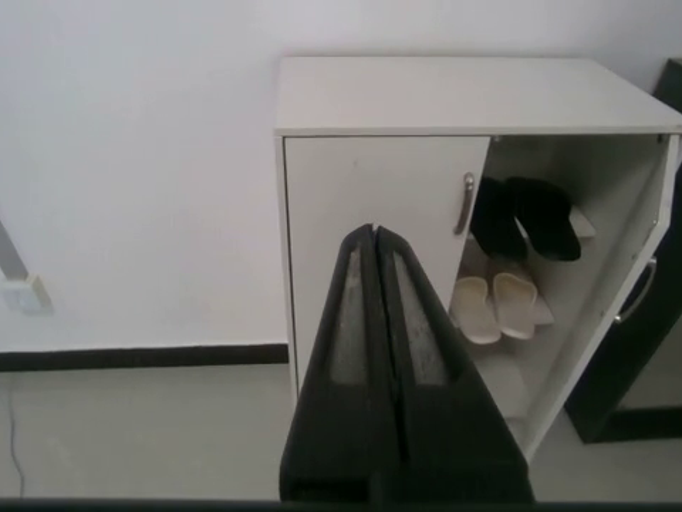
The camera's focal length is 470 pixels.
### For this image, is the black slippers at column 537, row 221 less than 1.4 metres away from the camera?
Yes

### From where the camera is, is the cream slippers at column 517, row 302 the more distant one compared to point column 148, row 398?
No

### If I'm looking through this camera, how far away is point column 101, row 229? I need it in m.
0.947 metres.

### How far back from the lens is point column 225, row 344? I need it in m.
Maybe 1.188 metres.

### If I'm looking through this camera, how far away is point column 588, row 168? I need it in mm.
Depth: 803 millimetres.

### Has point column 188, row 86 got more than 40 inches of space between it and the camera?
No

